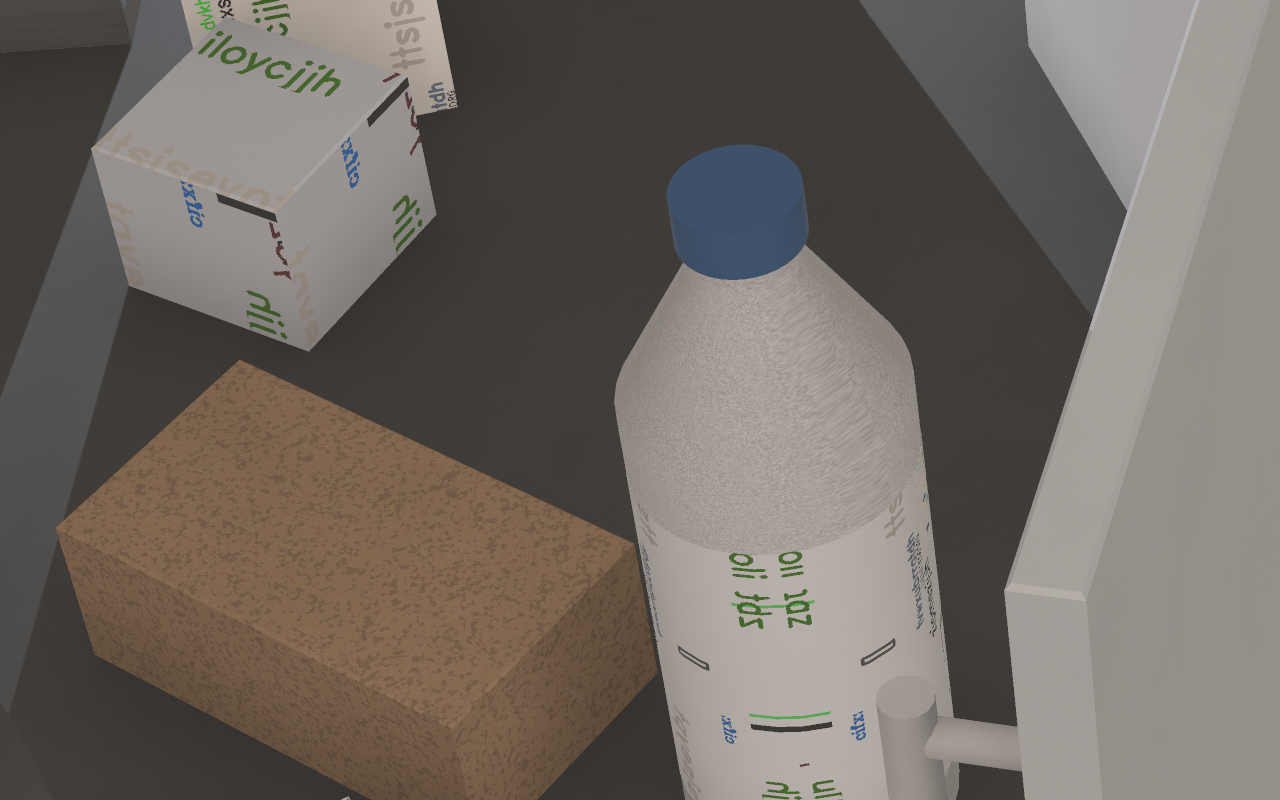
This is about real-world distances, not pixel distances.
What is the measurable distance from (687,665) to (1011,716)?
0.361 ft

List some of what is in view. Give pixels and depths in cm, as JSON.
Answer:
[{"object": "box", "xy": [274, 177], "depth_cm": 120.6}]

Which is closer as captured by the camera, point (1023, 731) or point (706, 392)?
point (1023, 731)

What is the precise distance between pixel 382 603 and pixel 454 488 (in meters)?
0.042

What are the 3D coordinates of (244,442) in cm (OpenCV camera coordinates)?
(-10.2, 1.1, 113.7)

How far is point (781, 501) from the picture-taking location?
38.47 inches

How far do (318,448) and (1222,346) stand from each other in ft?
1.180

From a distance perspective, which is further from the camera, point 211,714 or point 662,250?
point 662,250

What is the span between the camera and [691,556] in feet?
3.273

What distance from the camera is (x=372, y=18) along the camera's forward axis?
127.4 centimetres

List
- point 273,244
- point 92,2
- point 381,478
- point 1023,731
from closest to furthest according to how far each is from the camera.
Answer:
point 1023,731
point 381,478
point 273,244
point 92,2

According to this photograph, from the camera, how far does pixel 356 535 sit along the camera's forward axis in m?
1.107

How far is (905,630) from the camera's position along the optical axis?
1.023 m

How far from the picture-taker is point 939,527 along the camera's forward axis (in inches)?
45.36

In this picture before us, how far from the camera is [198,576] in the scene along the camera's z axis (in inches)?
43.43

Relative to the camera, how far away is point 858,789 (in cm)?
104.6

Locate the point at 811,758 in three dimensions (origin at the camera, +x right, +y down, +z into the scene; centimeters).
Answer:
(4.0, 8.4, 103.6)

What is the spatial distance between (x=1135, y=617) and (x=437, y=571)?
34.8 cm
